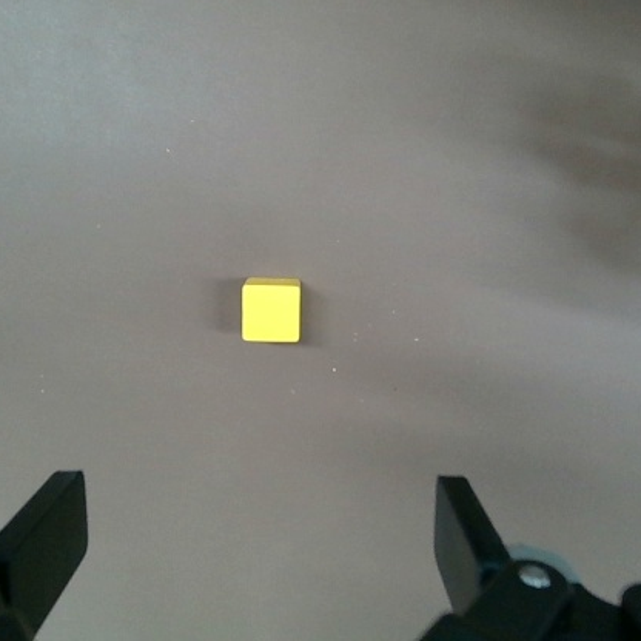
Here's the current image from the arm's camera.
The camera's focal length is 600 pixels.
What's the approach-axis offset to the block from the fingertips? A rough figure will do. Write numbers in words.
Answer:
thirty-four centimetres
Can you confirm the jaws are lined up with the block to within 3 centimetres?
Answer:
yes
